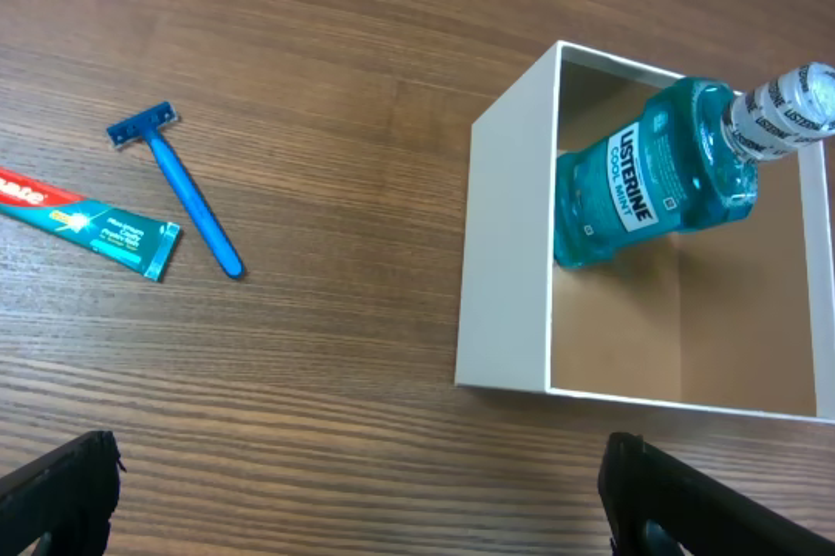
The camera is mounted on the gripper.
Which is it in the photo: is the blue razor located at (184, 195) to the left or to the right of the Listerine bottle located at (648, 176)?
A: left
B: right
A
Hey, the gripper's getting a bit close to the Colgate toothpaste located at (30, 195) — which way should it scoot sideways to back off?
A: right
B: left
A
